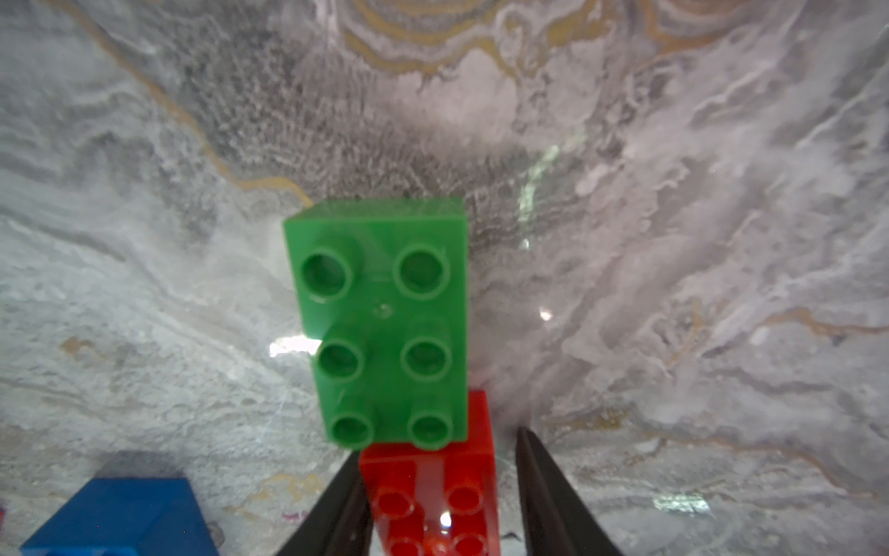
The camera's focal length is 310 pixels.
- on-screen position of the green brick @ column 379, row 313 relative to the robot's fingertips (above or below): Above
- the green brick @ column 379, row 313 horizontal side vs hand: Left
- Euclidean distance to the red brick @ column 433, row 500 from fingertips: 2.0cm
